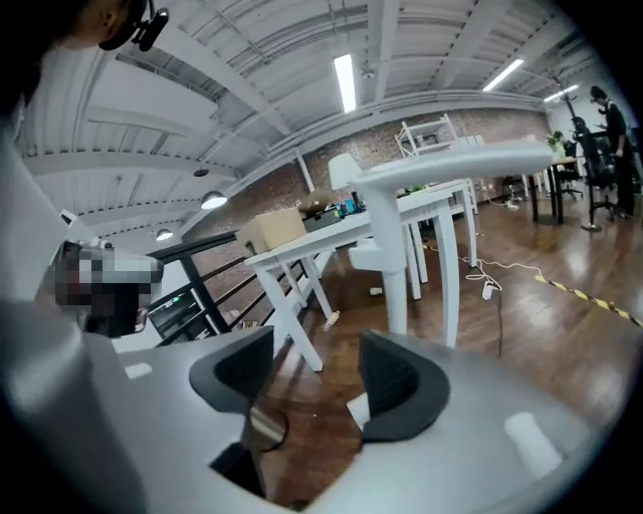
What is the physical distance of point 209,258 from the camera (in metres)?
4.743

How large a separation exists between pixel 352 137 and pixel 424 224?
2.373 m

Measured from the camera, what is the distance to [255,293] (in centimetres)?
460.7

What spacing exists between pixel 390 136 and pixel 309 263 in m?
3.383

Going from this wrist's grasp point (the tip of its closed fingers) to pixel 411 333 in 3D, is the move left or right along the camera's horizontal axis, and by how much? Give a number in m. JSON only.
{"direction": "right", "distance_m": 0.578}

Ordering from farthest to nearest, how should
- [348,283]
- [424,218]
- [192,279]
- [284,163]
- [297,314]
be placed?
[284,163]
[348,283]
[297,314]
[192,279]
[424,218]

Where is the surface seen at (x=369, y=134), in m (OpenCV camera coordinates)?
(1.112, -2.584, 2.683)

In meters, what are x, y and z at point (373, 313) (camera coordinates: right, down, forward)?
(0.434, 0.470, 1.102)

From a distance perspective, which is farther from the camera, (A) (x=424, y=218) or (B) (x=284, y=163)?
(B) (x=284, y=163)

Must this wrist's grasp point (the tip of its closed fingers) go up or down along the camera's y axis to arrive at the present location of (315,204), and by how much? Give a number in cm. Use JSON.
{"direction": "up", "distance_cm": 30.3}

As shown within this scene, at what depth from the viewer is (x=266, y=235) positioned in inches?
21.59

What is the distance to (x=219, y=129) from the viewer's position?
5.489ft

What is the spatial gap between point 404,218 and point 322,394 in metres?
0.910

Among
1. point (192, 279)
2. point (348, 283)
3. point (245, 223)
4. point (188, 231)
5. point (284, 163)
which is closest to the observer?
point (192, 279)

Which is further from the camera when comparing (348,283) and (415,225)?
(348,283)

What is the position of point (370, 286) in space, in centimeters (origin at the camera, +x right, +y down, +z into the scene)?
(54.1, 34.0, 149.6)

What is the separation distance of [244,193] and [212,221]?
1.606 metres

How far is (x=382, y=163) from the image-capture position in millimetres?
2814

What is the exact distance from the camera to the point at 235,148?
8.834 feet

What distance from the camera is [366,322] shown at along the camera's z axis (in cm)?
104.3

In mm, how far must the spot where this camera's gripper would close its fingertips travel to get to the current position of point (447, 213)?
572

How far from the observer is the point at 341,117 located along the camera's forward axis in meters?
2.454

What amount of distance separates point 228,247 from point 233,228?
681 mm

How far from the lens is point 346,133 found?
9.075 feet

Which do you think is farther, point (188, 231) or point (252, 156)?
point (188, 231)

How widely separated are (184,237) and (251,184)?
12.747 feet

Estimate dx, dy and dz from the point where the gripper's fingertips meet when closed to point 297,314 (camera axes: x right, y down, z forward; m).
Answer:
(-0.196, 0.577, 1.387)
